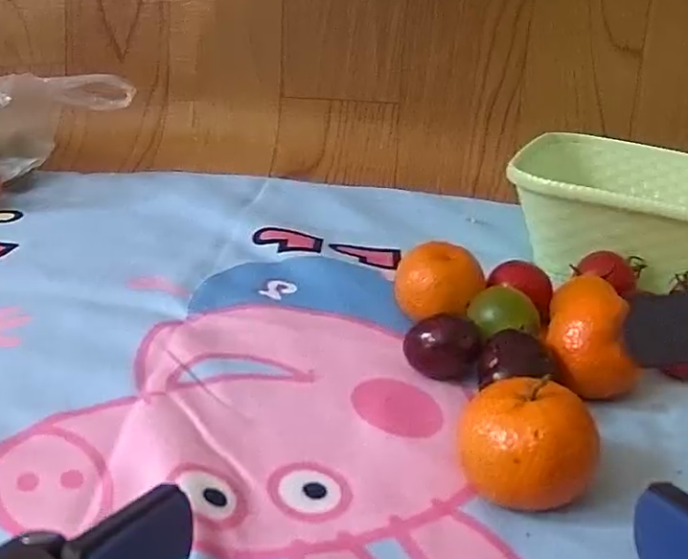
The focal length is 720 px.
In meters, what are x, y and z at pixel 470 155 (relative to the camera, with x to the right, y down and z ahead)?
(0.094, -0.094, 0.530)

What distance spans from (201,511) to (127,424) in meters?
0.05

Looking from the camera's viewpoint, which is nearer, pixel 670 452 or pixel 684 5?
pixel 670 452

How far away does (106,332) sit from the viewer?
27.8 cm

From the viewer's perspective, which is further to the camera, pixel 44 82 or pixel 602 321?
pixel 44 82

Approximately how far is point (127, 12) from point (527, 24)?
0.992 feet

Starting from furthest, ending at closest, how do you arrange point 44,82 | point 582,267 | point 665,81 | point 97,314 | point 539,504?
point 665,81, point 44,82, point 582,267, point 97,314, point 539,504

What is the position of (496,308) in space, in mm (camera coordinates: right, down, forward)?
(58, 11, 267)

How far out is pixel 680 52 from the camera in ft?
1.59

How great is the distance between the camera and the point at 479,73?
1.677ft

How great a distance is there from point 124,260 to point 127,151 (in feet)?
0.66

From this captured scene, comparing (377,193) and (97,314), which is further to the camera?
(377,193)

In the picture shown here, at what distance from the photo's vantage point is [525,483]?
18.4cm

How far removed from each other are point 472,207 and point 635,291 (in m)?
0.17

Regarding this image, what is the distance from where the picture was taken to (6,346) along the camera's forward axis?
264 mm

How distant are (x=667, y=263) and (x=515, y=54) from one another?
243 mm

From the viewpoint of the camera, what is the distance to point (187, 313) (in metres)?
0.30

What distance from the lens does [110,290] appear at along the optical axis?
31.4 centimetres

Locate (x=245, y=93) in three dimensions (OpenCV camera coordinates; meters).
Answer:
(-0.077, -0.142, 0.531)

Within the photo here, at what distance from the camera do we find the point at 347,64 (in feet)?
1.69

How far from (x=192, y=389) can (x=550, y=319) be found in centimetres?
13.3

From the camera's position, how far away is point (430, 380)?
0.26m

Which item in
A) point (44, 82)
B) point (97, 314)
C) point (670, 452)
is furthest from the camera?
point (44, 82)
